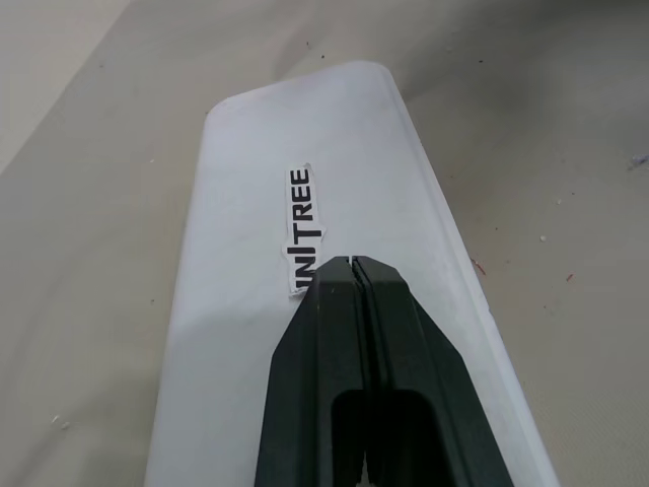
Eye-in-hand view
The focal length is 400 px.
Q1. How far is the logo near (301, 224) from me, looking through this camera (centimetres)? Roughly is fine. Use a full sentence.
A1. From the lens, the logo near (301, 224) is about 12 centimetres away.

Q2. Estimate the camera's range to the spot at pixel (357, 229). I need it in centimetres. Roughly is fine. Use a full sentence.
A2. The estimated depth of the spot at pixel (357, 229) from the camera is 11 centimetres.

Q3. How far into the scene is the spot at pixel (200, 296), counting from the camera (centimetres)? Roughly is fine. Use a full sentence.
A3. Relative to the camera, the spot at pixel (200, 296) sits at a depth of 11 centimetres.

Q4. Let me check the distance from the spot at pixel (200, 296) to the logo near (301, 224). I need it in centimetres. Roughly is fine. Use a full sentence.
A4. The segment joining the spot at pixel (200, 296) and the logo near (301, 224) has a length of 4 centimetres.

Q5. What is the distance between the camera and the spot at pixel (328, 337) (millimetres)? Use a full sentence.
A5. Looking through the camera, the spot at pixel (328, 337) is about 65 millimetres away.

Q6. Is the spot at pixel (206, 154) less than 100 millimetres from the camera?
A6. No.

